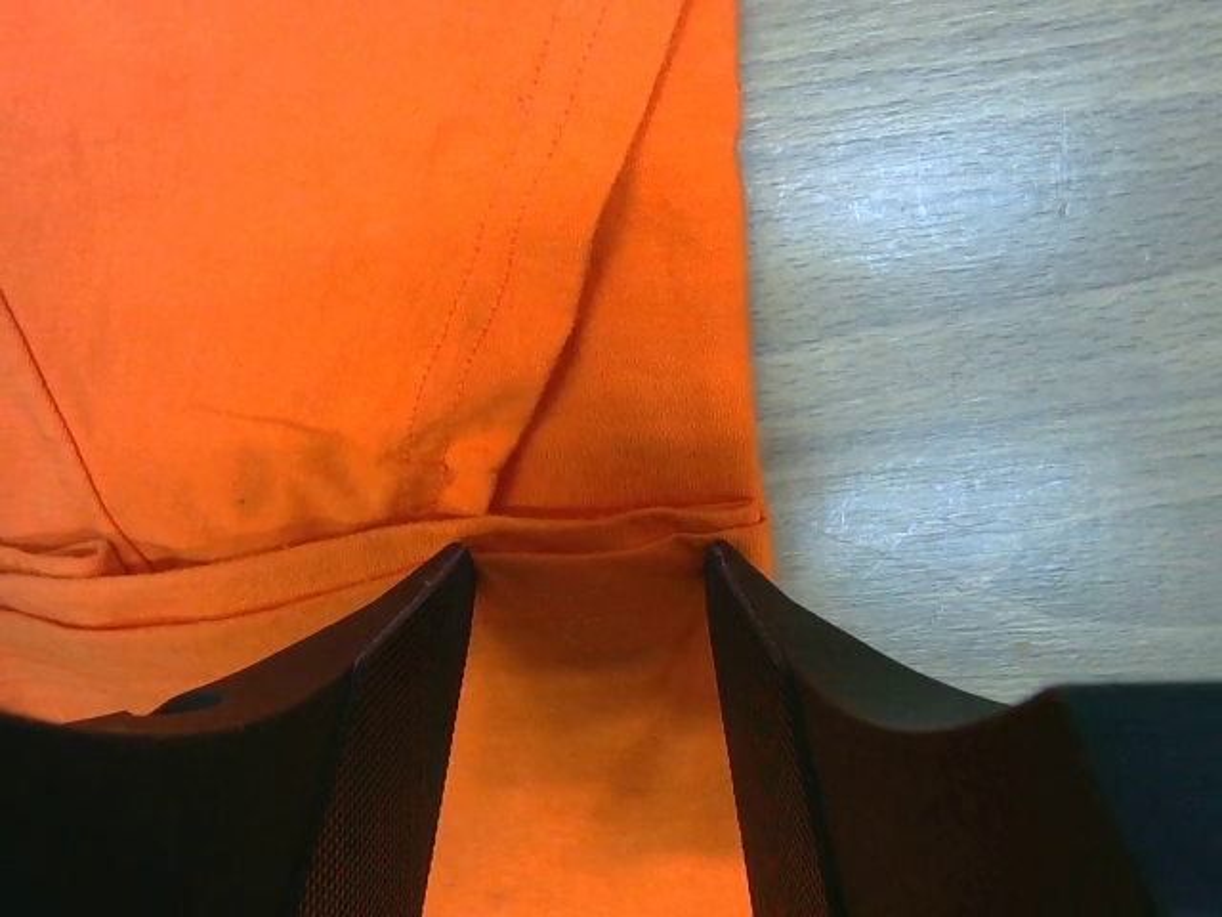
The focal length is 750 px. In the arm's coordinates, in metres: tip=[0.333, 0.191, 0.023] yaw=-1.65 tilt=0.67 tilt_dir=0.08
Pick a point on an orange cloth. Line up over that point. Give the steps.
Orange cloth: pixel (371, 281)
Spot straight below the gripper: (585, 561)
Gap right in the picture ~ -0.040 m
Gap up in the picture ~ 0.055 m
Picture right, in the arm's axes = (cos(yaw), sin(yaw)) = (cos(-1.65), sin(-1.65)) = (-0.079, -0.997)
Picture up, in the arm's axes = (-sin(yaw), cos(yaw)) = (0.997, -0.079)
Move = gap right * picture right + gap up * picture up = -0.040 * (-0.079, -0.997) + 0.055 * (0.997, -0.079) = (0.058, 0.036) m
New position = tip + move = (0.333, 0.191) + (0.058, 0.036) = (0.391, 0.227) m
Length of the move = sqrt(0.058**2 + 0.036**2) = 0.068 m
Lined up before moving (within 0.02 m)? 0.068 >= 0.02, so no
